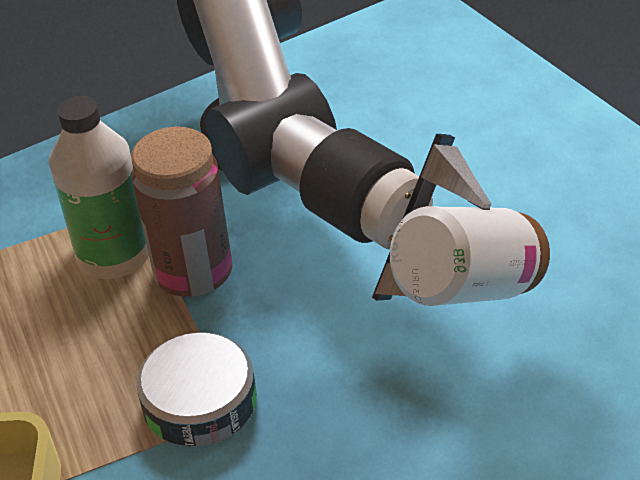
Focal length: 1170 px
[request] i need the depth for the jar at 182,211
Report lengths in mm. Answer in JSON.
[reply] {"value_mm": 876}
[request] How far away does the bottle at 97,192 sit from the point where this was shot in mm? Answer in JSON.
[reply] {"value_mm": 903}
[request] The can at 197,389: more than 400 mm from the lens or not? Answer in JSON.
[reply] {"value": true}
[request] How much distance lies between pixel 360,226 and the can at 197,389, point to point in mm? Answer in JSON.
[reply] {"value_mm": 166}
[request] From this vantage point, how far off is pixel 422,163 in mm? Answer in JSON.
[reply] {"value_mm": 1054}
